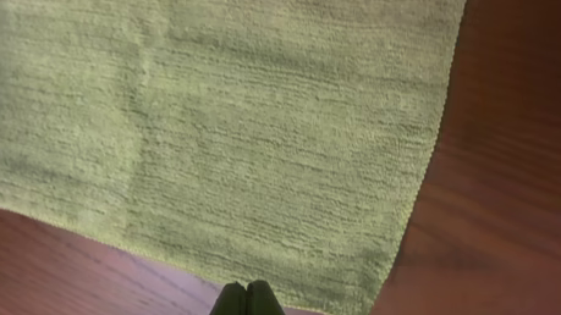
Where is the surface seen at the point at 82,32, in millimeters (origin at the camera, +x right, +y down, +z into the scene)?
(-119, -76, 229)

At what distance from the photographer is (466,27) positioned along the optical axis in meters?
0.193

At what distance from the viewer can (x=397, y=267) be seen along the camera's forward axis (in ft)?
0.697

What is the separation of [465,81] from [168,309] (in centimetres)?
21.1

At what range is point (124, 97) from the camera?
0.750ft

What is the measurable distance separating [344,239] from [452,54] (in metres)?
0.106

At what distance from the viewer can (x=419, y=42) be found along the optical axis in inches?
7.76

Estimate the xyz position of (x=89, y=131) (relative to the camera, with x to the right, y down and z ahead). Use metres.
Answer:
(-0.118, -0.016, 0.236)

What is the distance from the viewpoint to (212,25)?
21.4cm

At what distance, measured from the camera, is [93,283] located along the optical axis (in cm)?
25.1

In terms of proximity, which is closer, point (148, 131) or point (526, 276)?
point (526, 276)

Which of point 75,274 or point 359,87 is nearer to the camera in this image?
point 359,87

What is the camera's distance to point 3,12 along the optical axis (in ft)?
0.780

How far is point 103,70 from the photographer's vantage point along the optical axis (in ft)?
0.751

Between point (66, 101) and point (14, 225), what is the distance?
0.100m

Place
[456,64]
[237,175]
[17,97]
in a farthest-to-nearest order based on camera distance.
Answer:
[17,97] > [237,175] > [456,64]

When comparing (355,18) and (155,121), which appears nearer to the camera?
(355,18)

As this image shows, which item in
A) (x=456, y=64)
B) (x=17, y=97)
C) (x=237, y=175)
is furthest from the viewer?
(x=17, y=97)

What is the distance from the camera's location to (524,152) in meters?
0.195

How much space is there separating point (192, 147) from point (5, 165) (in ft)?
0.458

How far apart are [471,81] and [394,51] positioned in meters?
0.038

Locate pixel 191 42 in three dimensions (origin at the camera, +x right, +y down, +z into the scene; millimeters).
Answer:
(-50, -64, 217)

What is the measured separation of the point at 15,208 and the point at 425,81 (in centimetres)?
26.8
